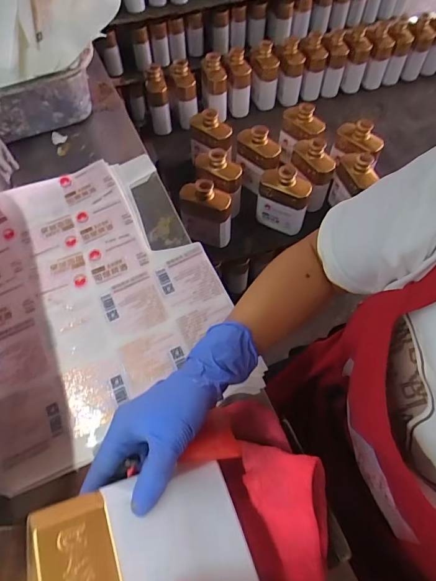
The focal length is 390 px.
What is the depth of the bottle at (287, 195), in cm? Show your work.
Opposite edges: (287, 163), (287, 235)
Physical span ≈ 16.4 cm
Span in pixels = 235 - 163 = 72 px
Distance = focal length × physical span / span in pixels = 390 × 16.4 / 72 = 88.8 cm
